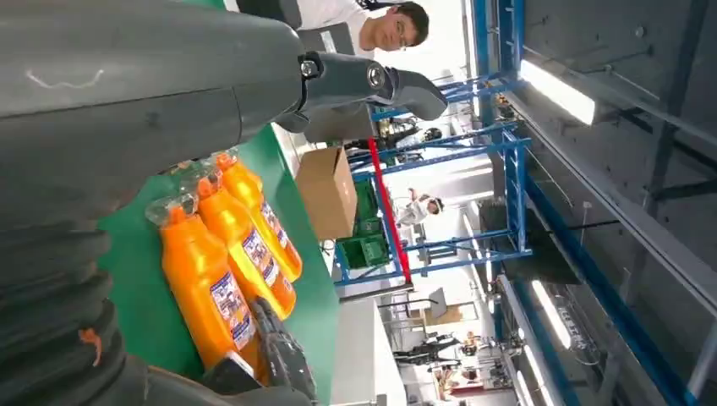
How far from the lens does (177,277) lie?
40.5cm

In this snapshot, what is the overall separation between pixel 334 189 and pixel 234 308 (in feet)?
1.844

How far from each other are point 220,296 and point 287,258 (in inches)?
8.67

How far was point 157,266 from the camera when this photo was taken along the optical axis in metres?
0.417

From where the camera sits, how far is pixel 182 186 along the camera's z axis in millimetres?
480

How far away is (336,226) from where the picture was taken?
103.7 cm

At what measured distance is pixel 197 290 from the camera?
1.341 feet

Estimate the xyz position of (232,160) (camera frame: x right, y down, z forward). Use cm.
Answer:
(-20.1, -6.8, 55.1)

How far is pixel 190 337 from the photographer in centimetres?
44.3

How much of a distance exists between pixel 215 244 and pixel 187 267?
41mm

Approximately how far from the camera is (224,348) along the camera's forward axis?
0.420 m

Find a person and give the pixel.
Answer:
(385, 24)

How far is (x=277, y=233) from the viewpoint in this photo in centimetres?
63.2

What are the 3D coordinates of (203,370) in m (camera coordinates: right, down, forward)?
(-0.201, 0.209, 0.451)
